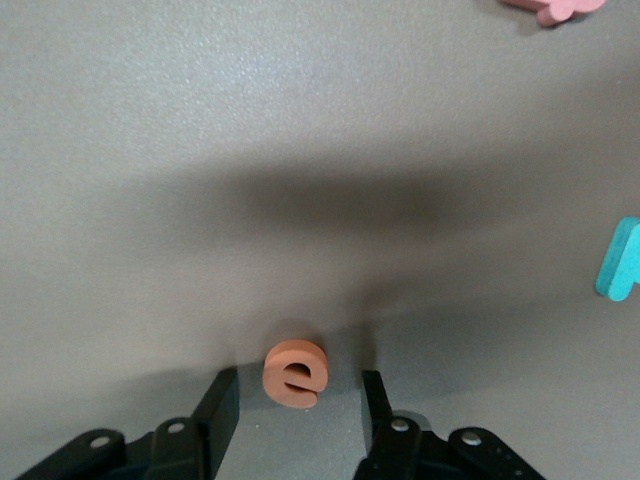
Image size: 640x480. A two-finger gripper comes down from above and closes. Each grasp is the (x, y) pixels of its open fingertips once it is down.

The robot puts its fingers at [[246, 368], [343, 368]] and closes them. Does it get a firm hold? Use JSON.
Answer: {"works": true}

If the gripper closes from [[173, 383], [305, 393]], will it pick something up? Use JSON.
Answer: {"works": false, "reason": "finger_hits_object"}

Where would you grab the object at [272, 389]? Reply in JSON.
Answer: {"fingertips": [[236, 368], [352, 374]]}

